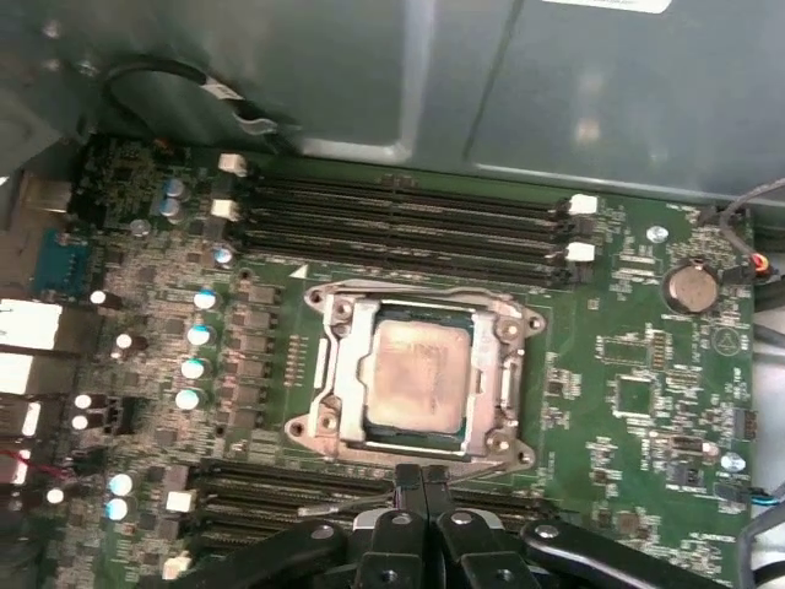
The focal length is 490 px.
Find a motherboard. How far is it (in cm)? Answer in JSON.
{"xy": [320, 324], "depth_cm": 20.8}
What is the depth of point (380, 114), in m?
0.19
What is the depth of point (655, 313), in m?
0.21
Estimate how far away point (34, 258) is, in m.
0.20
